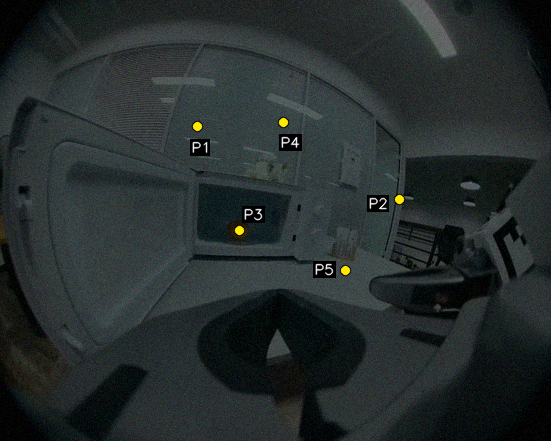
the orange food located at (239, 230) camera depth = 43.9 cm.
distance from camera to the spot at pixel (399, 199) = 189.6 cm.
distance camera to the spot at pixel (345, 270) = 44.2 cm.
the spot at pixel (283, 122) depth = 105.1 cm.
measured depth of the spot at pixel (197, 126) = 84.4 cm.
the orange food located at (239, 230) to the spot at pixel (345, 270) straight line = 39.1 cm.
